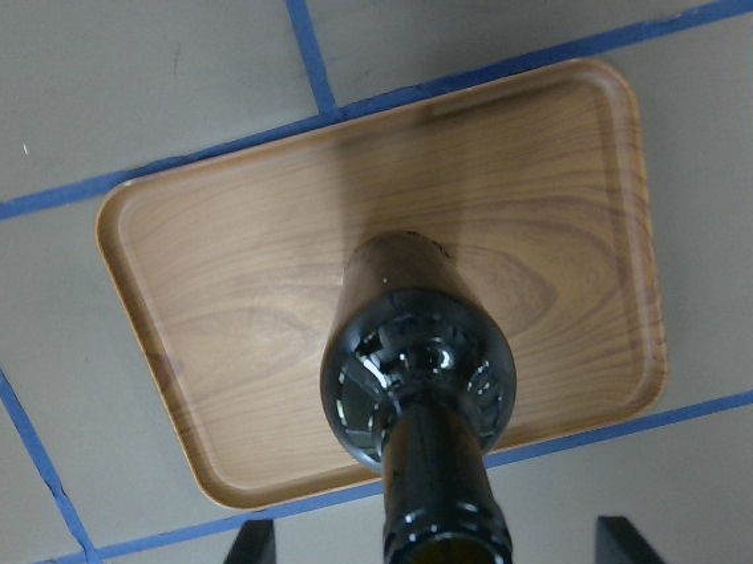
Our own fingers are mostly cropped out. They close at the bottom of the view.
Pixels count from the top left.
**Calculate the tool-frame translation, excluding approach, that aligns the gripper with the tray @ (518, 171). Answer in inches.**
2.5 to the right; 4.7 up

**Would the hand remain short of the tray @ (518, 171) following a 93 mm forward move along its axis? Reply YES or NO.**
YES.

